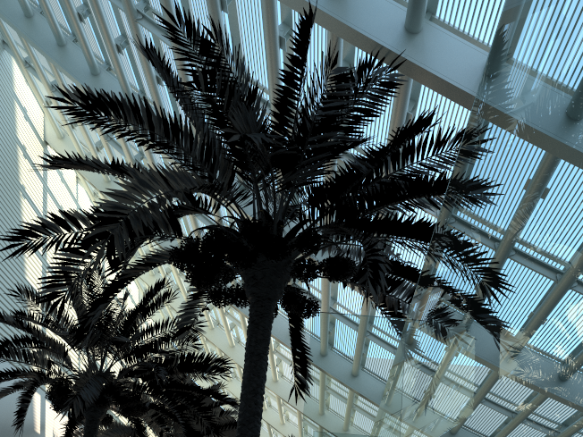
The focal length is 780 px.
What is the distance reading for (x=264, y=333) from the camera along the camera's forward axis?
7.68 metres

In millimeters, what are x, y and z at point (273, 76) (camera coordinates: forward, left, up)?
(11080, 231, 1839)

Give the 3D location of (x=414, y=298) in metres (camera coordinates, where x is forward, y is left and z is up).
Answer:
(3.80, -0.60, -0.38)

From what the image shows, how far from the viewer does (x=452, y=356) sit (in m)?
2.36

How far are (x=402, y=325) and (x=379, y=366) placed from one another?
264 mm

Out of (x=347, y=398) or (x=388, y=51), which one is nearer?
(x=347, y=398)

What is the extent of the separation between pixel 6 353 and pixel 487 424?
12.1 m

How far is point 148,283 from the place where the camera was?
2736 cm

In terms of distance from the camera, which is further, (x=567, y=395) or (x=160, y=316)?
(x=160, y=316)

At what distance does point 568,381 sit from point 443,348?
1.45 meters

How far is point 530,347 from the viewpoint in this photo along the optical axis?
1.42 metres

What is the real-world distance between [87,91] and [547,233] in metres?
7.16

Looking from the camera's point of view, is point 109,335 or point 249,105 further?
point 109,335

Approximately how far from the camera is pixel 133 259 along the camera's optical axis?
27.8 meters

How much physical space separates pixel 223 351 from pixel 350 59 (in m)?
17.2

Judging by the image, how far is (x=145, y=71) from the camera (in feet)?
45.9

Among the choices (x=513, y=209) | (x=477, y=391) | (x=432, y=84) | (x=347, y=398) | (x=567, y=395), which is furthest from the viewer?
(x=432, y=84)

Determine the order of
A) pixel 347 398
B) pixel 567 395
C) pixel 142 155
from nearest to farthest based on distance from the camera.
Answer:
1. pixel 567 395
2. pixel 347 398
3. pixel 142 155

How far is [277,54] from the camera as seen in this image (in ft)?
35.2

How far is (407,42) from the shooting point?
860 centimetres

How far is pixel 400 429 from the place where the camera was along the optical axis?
12.6 ft

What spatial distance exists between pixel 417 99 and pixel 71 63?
8.60 metres

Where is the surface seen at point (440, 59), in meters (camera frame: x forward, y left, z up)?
(8.50, -1.54, 1.60)
